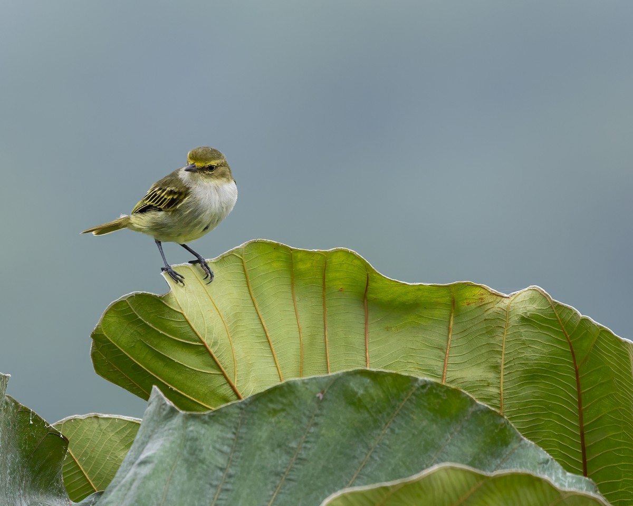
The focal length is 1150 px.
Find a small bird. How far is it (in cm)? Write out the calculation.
Location: (183, 205)
Edges: (94, 234), (230, 167)
Span in the image = sqrt((230 - 94)^2 + (234 - 167)^2) = 152 px
Actual span ≈ 9.9 cm
Depth = focal length * actual span / span in the image = 1150 * 9.9 / 152 = 74.9 cm
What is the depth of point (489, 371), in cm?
44.0
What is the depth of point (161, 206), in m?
0.753
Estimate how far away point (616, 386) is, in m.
0.427
